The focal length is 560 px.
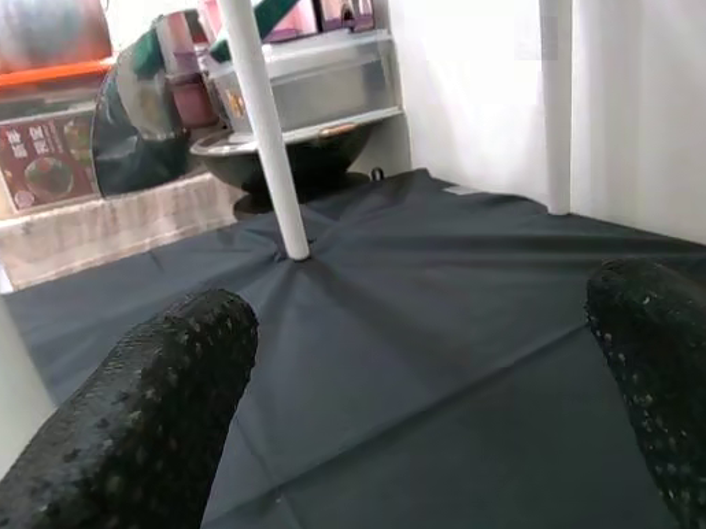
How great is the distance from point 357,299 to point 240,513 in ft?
0.873

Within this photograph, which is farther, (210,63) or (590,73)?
(210,63)

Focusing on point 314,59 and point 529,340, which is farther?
point 314,59

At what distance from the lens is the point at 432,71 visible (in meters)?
0.840

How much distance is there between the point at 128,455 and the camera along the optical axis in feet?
0.207

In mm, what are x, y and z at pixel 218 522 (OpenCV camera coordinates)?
(-76, 147, 325)

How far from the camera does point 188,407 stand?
0.074 m

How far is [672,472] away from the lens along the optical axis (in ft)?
0.241

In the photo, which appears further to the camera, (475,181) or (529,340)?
(475,181)

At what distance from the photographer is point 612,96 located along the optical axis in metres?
0.545

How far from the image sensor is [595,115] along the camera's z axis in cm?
57.0

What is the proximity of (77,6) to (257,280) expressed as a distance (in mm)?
891

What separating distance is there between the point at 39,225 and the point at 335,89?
2.315ft

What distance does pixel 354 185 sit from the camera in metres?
1.029

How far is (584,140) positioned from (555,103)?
0.055m

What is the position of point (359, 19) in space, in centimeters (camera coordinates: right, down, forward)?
(1.2, -41.7, 94.4)

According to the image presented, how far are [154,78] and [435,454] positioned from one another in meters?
1.135

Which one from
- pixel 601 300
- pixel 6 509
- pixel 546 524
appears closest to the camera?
pixel 6 509

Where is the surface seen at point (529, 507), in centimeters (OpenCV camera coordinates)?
(9.3, 12.8, 29.0)

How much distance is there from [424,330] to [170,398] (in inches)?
16.55

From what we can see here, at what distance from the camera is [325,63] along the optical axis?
2.961 feet

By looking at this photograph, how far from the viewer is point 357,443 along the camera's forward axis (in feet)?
1.196

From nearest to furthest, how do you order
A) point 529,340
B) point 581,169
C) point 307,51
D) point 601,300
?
point 601,300
point 529,340
point 581,169
point 307,51
